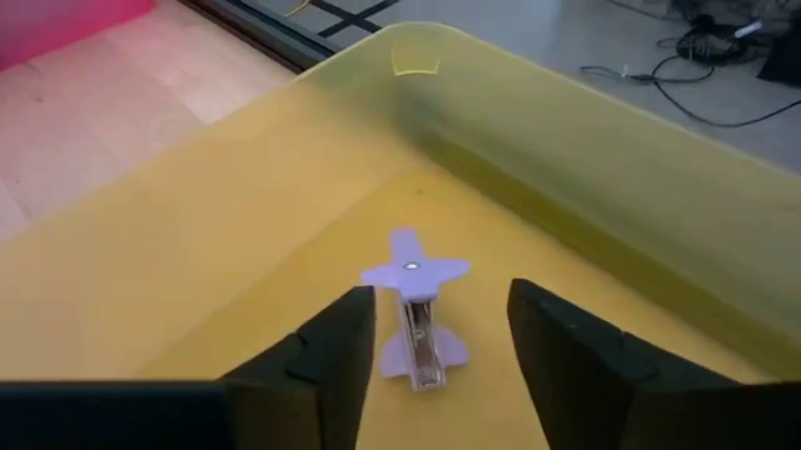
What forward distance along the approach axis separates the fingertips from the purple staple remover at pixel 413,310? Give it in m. Looks like 0.022 meters.
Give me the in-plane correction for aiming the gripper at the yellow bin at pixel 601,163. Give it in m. Translate 0.058 meters to the right and 0.027 meters up.
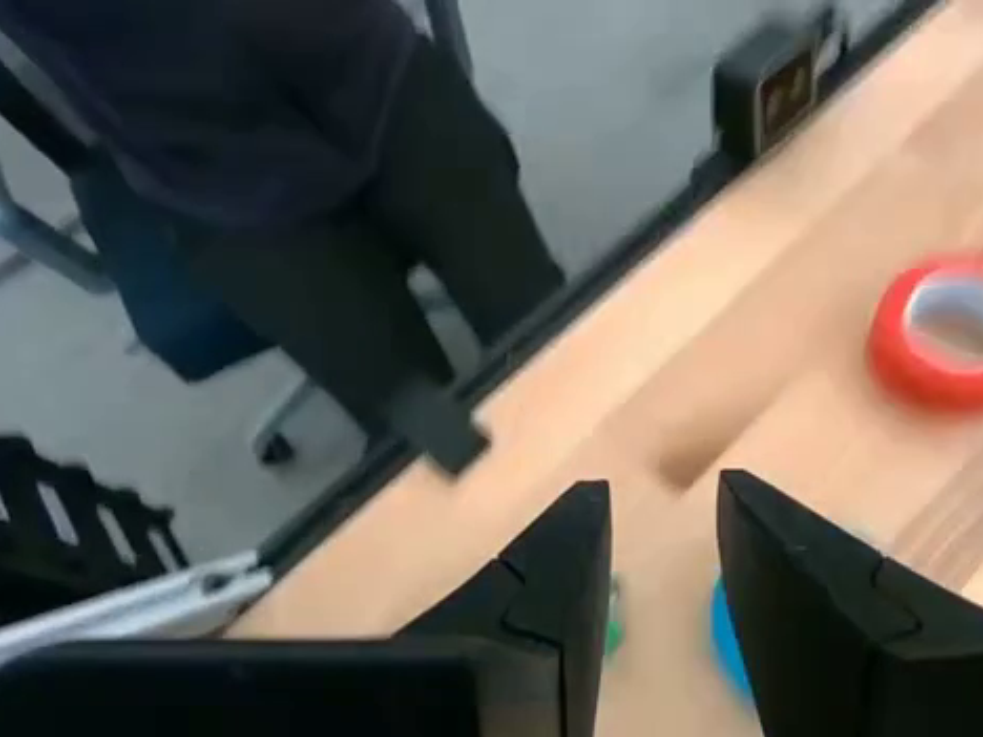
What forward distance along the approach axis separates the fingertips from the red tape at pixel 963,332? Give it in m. Looks like 0.166 meters.
